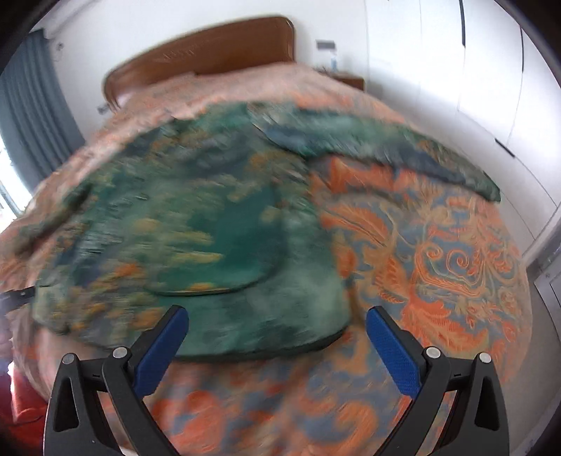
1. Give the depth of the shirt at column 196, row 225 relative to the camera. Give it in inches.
Its depth is about 8.2 in.
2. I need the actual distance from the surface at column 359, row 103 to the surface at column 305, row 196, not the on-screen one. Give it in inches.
Around 15.9 in, point to point.
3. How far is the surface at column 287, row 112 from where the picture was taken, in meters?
0.382 m.
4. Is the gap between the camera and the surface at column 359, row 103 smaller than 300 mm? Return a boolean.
false
